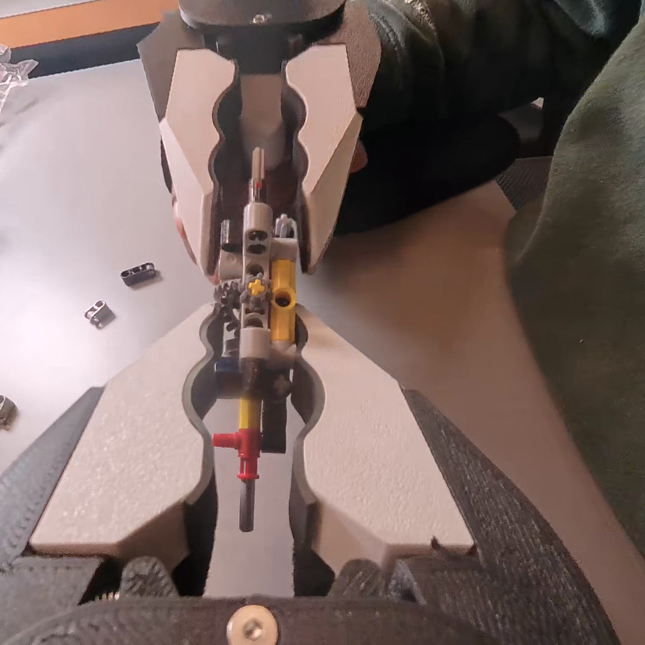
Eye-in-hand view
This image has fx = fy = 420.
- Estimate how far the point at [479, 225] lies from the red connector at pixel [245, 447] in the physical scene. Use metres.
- about 0.246 metres
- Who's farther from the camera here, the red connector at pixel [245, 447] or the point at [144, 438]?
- the red connector at pixel [245, 447]
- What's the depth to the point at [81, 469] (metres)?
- about 0.068 metres
